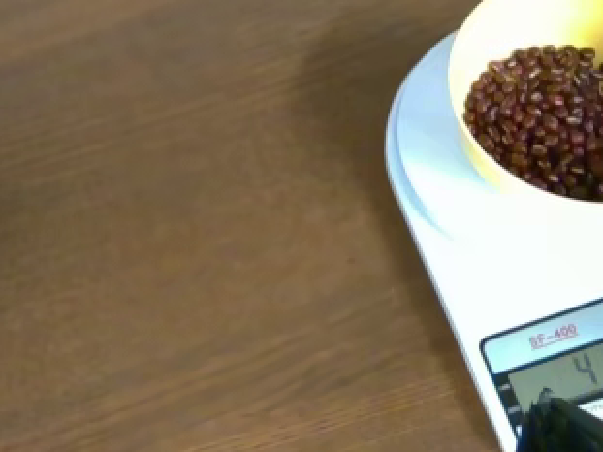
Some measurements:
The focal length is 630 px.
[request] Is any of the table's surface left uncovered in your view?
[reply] Yes, much of the table's surface is bare.
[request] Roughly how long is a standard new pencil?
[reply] About 19 centimetres.
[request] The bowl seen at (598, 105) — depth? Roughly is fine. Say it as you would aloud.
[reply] three hundred seventeen millimetres
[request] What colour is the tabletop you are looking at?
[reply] The tabletop is brown.
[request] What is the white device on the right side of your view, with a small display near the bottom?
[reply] A digital kitchen scale.
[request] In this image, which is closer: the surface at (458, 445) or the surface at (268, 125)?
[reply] the surface at (458, 445)
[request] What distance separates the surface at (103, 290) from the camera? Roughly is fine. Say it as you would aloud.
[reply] three hundred fifty-nine millimetres
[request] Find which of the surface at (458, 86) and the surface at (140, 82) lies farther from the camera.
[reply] the surface at (140, 82)
